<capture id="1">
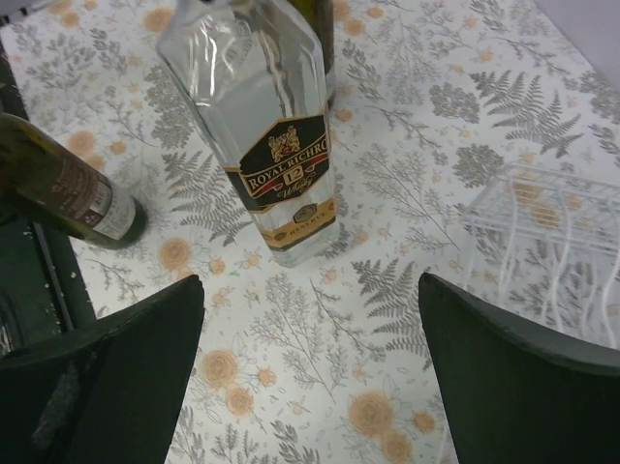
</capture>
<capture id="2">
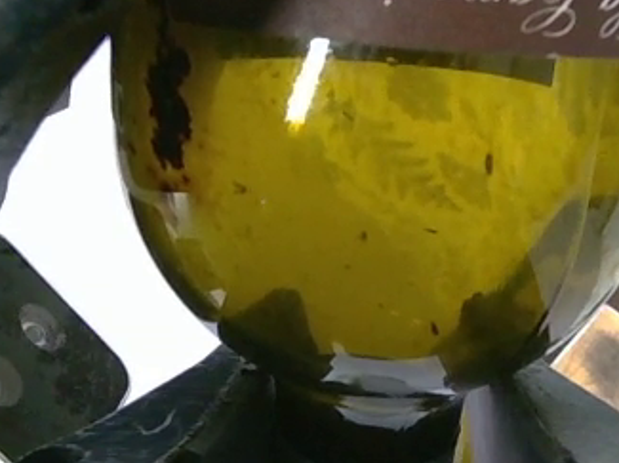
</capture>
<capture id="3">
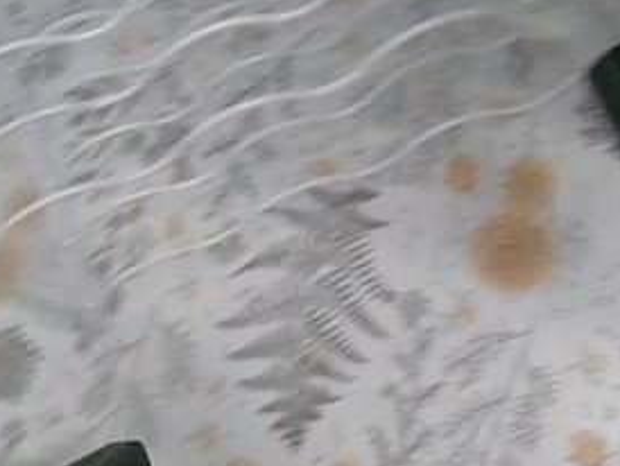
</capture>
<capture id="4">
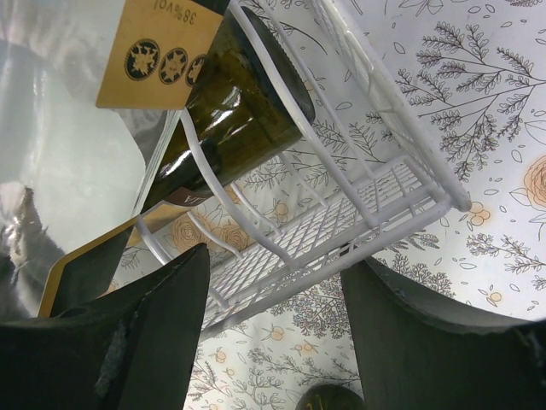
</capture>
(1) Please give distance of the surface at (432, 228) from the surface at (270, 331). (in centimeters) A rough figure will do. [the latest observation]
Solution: 17
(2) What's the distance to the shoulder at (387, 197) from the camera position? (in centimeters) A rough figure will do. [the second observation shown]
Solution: 8
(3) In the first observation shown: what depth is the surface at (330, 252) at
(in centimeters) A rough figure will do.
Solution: 45
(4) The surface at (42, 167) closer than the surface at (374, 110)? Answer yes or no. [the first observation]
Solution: yes
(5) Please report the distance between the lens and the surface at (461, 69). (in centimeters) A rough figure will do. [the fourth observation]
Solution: 22
